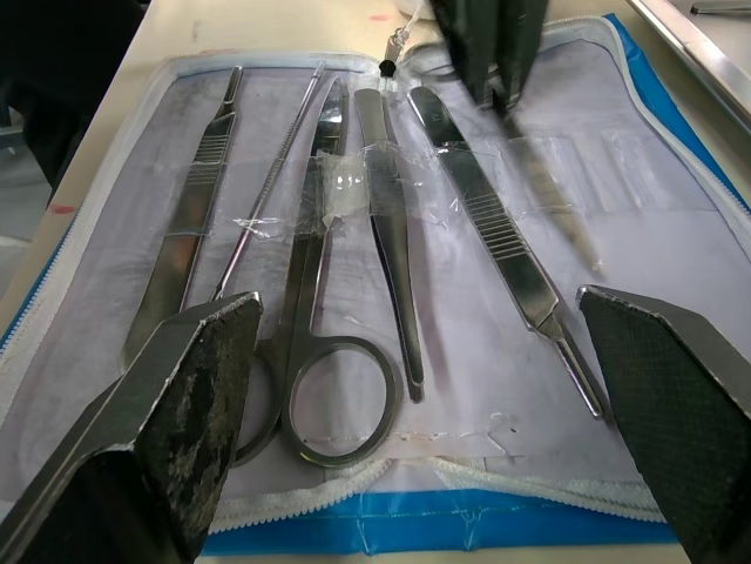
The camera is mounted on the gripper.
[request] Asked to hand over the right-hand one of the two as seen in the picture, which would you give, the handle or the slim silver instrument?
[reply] The slim silver instrument
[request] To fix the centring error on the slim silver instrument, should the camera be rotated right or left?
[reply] Right
